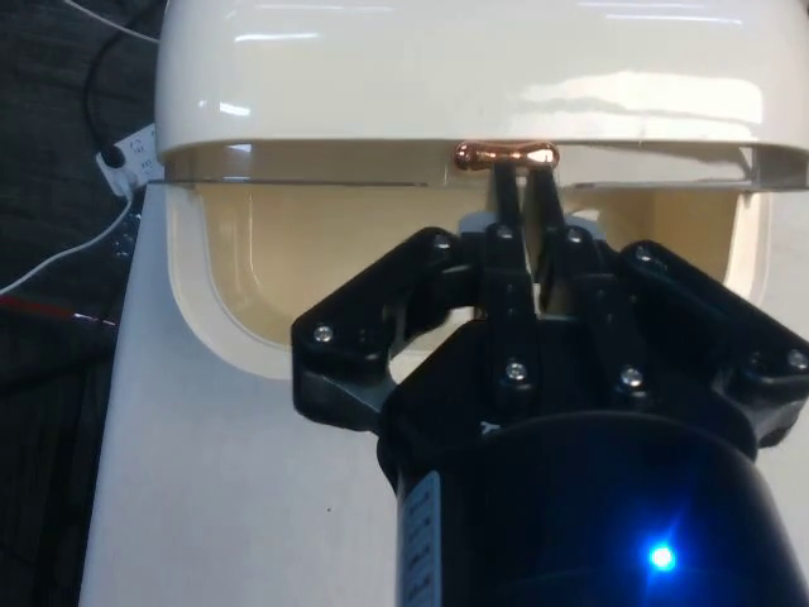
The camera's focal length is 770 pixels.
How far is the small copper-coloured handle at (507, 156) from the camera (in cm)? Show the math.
Actual size ≈ 4.4 cm
Edge pixels: (454, 156), (559, 156)
Size in pixels = 559 − 454 = 105 px
Distance = focal length × actual size ÷ size in pixels = 770 × 4.4 ÷ 105 = 32.3 cm
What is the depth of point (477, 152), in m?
0.320
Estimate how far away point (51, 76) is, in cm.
137.8
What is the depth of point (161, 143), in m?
0.342
